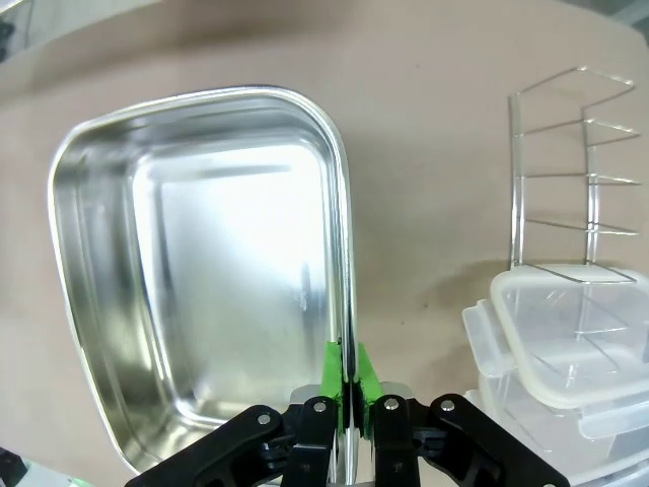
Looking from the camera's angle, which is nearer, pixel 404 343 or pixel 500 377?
pixel 500 377

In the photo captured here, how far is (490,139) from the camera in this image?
0.947 ft

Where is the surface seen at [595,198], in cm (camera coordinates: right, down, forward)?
(26.6, -5.4, 28.9)

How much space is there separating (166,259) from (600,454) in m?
0.379

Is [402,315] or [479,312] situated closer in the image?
[479,312]

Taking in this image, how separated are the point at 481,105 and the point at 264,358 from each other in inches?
11.54

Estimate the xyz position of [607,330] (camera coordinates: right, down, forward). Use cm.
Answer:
(30.7, 8.3, 30.9)

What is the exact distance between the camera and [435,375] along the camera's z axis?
32.7 centimetres

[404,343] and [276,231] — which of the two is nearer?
[276,231]

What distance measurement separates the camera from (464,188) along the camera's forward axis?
297 millimetres

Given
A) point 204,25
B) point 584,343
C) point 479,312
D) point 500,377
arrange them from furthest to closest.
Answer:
point 584,343, point 204,25, point 479,312, point 500,377

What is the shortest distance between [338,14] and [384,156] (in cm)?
13.7

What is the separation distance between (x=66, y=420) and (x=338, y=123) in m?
0.492

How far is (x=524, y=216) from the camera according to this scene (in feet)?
0.976

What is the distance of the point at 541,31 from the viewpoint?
0.266 metres

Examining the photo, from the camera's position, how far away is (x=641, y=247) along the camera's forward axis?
292 millimetres

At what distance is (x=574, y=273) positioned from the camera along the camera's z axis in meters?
0.302

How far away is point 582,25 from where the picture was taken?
0.259m

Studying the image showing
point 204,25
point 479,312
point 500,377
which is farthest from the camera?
point 204,25

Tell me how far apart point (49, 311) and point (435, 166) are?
0.443 metres

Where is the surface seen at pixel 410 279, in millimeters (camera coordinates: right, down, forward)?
(74, 22, 312)

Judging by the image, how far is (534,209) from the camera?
296 millimetres

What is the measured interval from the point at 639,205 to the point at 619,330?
13.8cm
